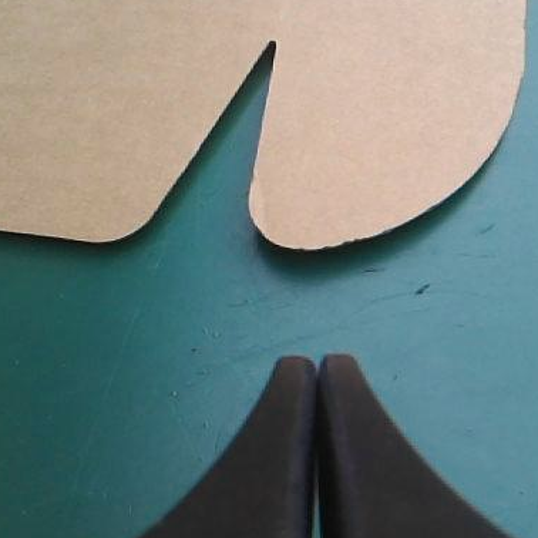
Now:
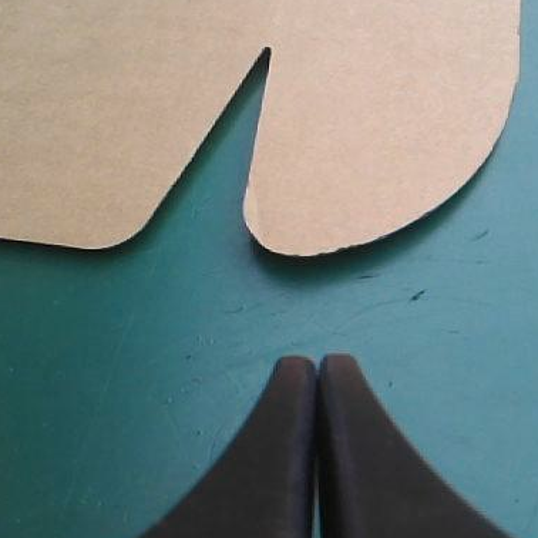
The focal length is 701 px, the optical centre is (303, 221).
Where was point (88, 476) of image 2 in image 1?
[94, 467]
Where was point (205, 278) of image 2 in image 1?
[210, 271]
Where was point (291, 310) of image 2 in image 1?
[296, 304]
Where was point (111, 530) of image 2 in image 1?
[117, 521]
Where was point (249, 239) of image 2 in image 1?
[255, 233]
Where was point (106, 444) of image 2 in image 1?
[111, 436]
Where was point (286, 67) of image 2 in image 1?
[291, 61]
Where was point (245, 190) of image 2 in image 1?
[250, 183]
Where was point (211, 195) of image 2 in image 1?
[216, 189]
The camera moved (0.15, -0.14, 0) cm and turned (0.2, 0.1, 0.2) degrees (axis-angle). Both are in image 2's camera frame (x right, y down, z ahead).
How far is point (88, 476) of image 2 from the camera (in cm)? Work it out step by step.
Match in image 1: (94, 467)
Lens distortion: small
With the camera's turn undone = (94, 467) rotated by (-0.2, -0.1, -0.2) degrees = (93, 471)
Disparity in x = 93 - 88 = 5 px, too small to triangulate
Depth ~ 21.1 cm
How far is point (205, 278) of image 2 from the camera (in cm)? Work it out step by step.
Match in image 1: (210, 271)
Lens distortion: small
With the camera's turn undone = (210, 271) rotated by (-0.2, -0.1, -0.2) degrees = (209, 274)
Disparity in x = 209 - 205 = 4 px, too small to triangulate
Depth ~ 23.7 cm
